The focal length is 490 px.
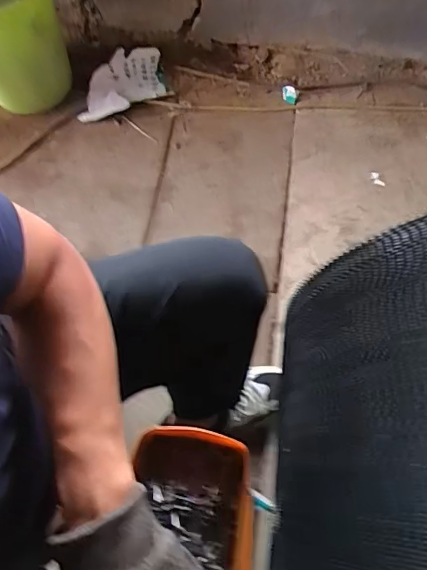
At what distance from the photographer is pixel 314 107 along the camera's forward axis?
1217 millimetres

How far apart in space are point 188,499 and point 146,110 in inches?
39.01

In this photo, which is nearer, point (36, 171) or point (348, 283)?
point (348, 283)

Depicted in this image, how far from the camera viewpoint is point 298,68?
132.8cm

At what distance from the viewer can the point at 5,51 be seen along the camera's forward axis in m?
0.989

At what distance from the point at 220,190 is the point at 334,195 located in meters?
0.260

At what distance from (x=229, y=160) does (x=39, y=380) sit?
2.835ft

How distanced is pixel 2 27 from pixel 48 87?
7.56 inches

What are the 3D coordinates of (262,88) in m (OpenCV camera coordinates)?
(0.126, -0.503, 1.253)

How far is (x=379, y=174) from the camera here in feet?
3.716

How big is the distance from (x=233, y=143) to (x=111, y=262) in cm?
71.6

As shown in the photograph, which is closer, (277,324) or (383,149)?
(277,324)

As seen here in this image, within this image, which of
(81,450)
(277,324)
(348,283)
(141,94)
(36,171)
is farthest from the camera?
(141,94)

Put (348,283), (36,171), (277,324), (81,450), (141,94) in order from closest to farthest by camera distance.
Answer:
(81,450)
(348,283)
(277,324)
(36,171)
(141,94)

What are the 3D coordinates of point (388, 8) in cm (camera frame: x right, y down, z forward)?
(42.0, -66.5, 118.2)

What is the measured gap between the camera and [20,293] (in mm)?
403

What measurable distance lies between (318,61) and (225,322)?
1010mm

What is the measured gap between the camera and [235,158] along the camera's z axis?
1.163m

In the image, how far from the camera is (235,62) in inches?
51.44

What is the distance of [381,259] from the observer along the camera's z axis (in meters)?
0.405

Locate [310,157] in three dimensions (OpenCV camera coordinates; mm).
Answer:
(227, -301, 1157)

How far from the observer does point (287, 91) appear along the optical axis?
1222 mm
